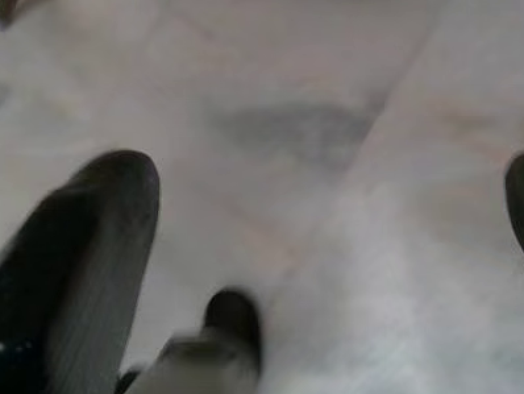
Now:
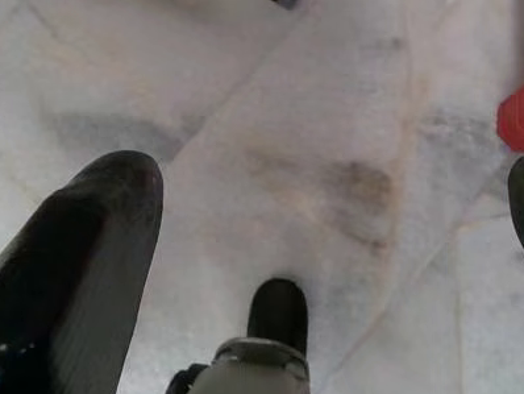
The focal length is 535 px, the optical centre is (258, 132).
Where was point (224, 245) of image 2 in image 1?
[440, 217]
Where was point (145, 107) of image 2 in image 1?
[321, 91]
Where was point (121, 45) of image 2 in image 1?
[281, 33]
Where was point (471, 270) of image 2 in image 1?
out of view
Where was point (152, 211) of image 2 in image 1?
on the gripper
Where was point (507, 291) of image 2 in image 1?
out of view
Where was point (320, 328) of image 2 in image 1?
out of view
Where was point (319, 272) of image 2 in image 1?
out of view
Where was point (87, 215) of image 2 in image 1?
on the gripper
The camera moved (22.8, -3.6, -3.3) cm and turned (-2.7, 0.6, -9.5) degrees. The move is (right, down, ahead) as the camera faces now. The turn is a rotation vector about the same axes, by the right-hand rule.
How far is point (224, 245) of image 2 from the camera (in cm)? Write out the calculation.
In image 1: (440, 217)
Lens distortion: small
With the camera's turn undone = (440, 217) rotated by (2.7, -0.6, 9.5) degrees = (418, 219)
Disparity in x = 418 - 224 = 194 px
Pixels from centre = 418 - 258 = 160 px
Depth = (focal length * move right - pixels from centre * move ahead) / disparity = (535 * 22.8 - 160 * (-3.3)) / 194 = (12198 - (-528)) / 194 = 12726 / 194 = 65.6 cm
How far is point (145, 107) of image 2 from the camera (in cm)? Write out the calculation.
In image 1: (321, 91)
Lens distortion: small
With the camera's turn undone = (321, 91) rotated by (2.7, -0.6, 9.5) degrees = (324, 76)
Disparity in x = 324 - 145 = 179 px
Pixels from centre = 324 - 258 = 66 px
Depth = (focal length * move right - pixels from centre * move ahead) / disparity = (535 * 22.8 - 66 * (-3.3)) / 179 = (12198 - (-217.8)) / 179 = 12415.8 / 179 = 69.4 cm
